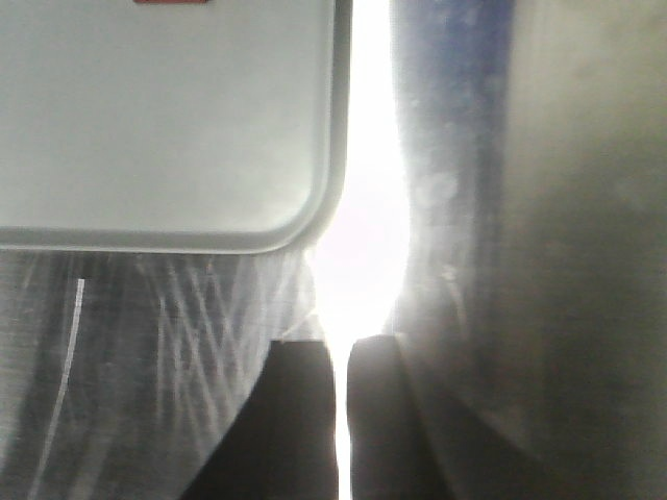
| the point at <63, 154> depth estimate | 24.6 cm |
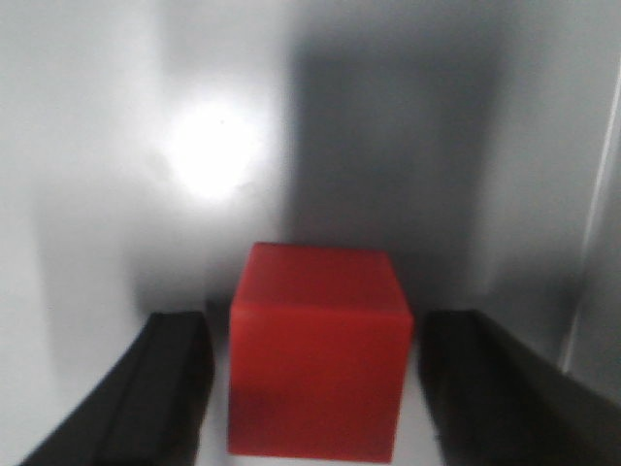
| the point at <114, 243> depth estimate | 13.2 cm |
